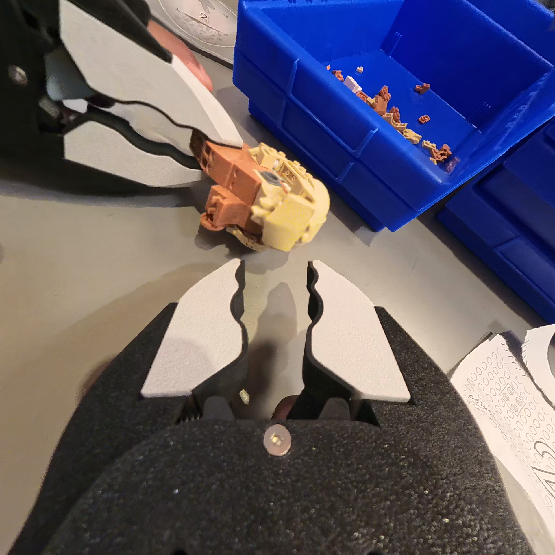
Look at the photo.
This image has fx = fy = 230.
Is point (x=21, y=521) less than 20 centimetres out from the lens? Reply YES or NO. YES
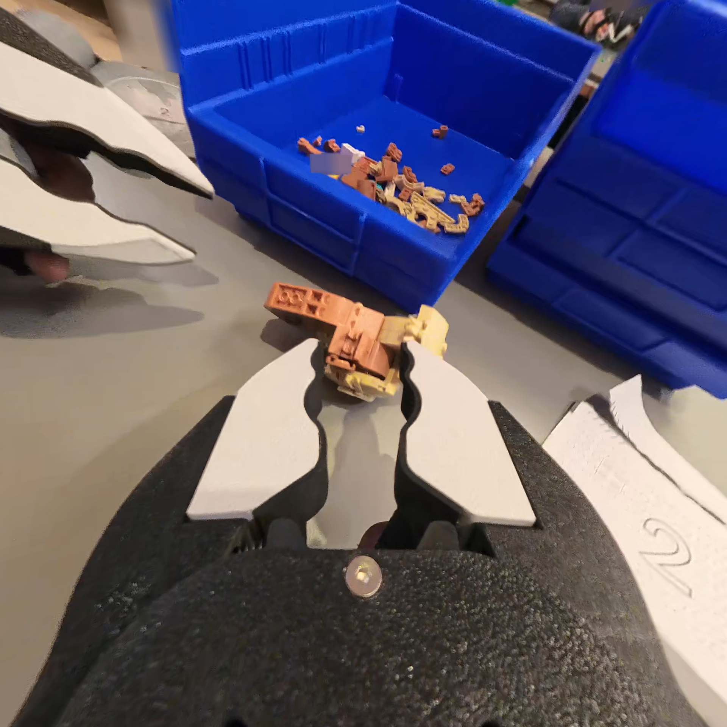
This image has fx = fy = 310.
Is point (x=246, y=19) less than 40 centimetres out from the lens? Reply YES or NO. YES
